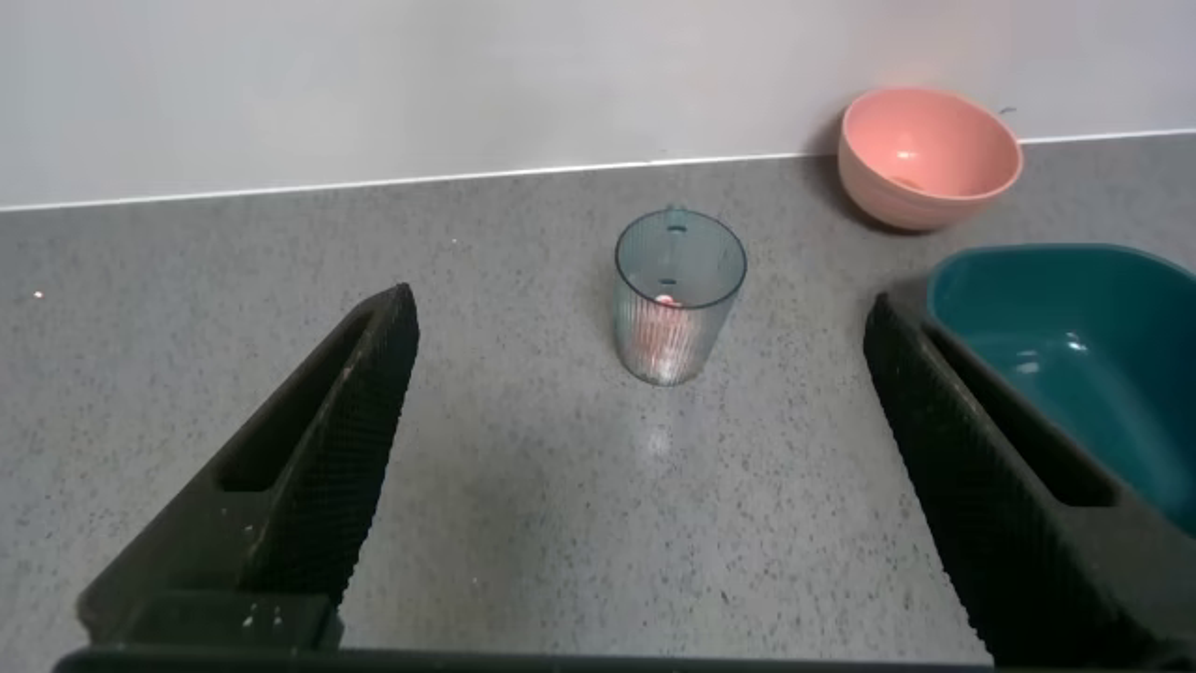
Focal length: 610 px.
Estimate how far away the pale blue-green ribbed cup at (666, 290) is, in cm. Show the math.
Actual size ≈ 12.1 cm
Edges: (630, 370), (701, 215)
Size in pixels = √((701 − 630)² + (370 − 215)²) = 170 px
Distance = focal length × actual size ÷ size in pixels = 610 × 12.1 ÷ 170 = 43.4 cm
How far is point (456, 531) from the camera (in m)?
0.394
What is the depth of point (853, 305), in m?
0.501
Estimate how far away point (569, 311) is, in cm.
49.5
